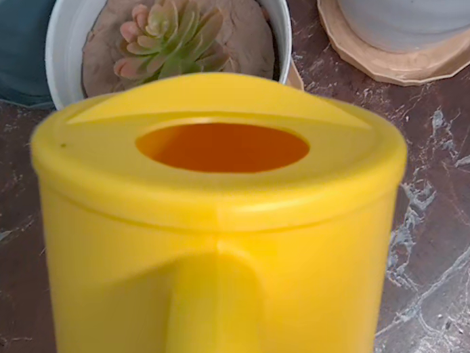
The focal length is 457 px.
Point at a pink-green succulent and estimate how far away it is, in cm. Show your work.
Location: (170, 37)
Edges: (122, 46), (221, 27)
Apparent size = sqrt((221 - 122)^2 + (46 - 27)^2) = 101 px
Real size: about 5.7 cm
Distance = focal length * real size / apparent size = 457 * 5.7 / 101 = 25.8 cm
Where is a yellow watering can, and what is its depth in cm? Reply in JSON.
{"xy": [216, 251], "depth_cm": 8.2}
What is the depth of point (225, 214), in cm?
8.0
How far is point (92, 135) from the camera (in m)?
0.11
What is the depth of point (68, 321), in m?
0.10
